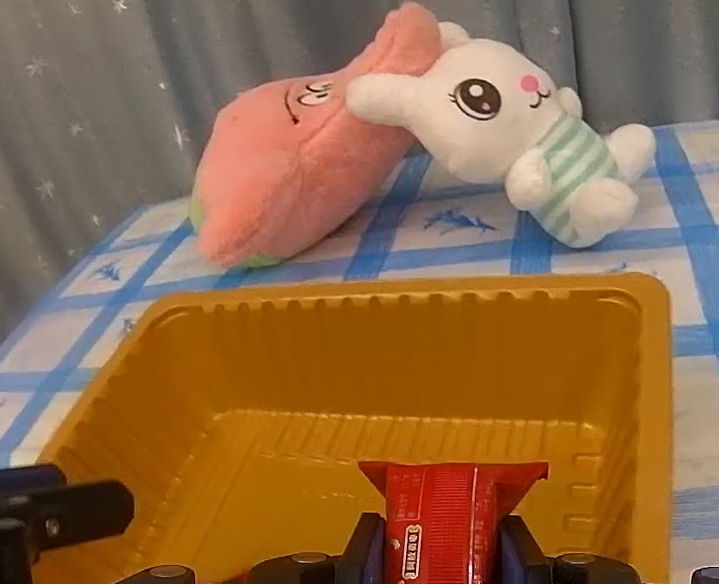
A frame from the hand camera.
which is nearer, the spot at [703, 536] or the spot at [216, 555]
The spot at [703, 536] sits closer.

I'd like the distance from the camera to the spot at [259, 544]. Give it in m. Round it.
About 0.27 m.

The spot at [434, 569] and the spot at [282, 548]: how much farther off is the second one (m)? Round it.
About 0.16 m.

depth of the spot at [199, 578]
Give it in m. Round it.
It's 0.27 m away.

